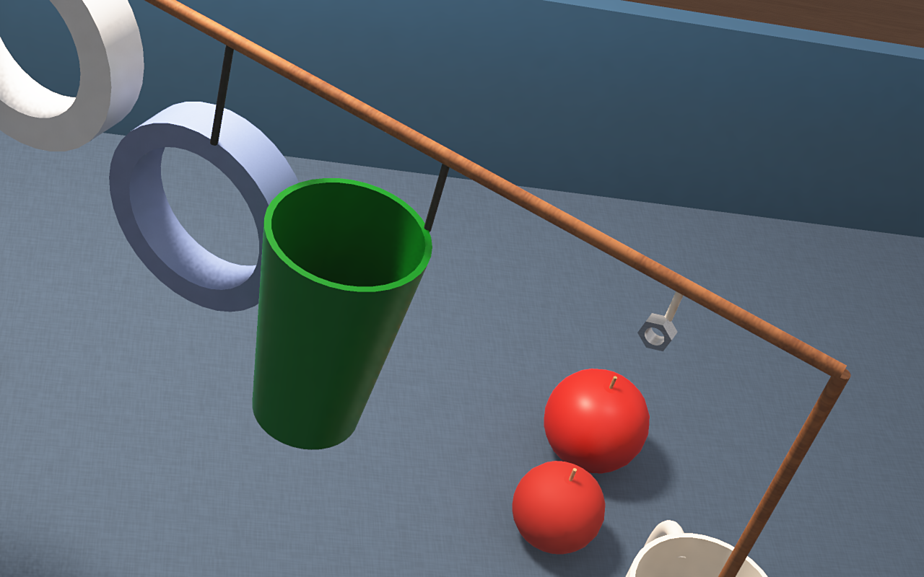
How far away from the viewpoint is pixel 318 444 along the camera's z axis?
2.321 feet

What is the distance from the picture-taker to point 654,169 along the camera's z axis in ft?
4.823

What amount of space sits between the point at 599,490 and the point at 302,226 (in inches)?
15.56

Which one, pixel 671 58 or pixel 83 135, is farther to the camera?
pixel 671 58

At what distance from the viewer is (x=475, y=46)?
1.356 metres

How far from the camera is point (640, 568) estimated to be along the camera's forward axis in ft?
2.990

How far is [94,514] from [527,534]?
10.71 inches

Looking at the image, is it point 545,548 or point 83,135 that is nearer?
point 83,135

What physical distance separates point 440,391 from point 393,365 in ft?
0.129

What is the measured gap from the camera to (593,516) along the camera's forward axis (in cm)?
99.7

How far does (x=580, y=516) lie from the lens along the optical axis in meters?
0.992

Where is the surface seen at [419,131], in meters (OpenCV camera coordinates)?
(-0.038, -0.142, 1.414)

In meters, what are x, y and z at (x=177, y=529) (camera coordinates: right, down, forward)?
(-0.176, 0.150, 0.969)

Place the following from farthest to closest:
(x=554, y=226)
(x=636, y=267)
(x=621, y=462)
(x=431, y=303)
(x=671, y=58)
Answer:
(x=671, y=58)
(x=554, y=226)
(x=431, y=303)
(x=621, y=462)
(x=636, y=267)

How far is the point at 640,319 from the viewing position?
122.1 cm

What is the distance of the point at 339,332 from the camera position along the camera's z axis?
64.8 centimetres

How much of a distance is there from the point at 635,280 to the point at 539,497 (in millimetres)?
307
